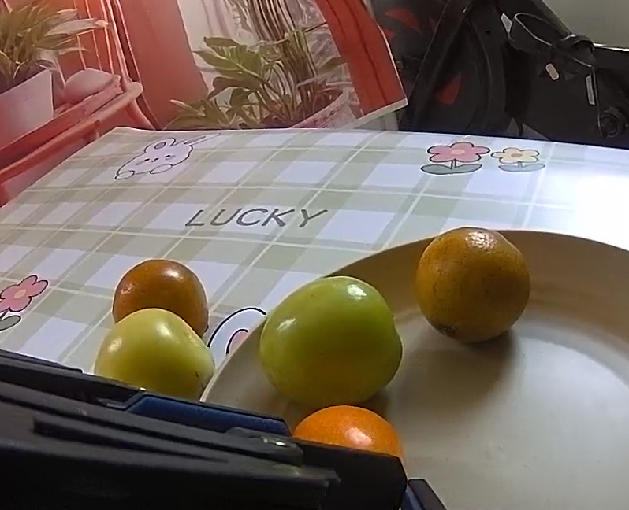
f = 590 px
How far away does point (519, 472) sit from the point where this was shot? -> 16.4 cm
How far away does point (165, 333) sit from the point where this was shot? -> 20.5 cm
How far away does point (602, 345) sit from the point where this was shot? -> 19.6 cm
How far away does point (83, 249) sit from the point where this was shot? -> 37.4 cm
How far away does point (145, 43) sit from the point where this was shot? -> 92.1 cm
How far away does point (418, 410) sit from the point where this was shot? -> 19.4 cm
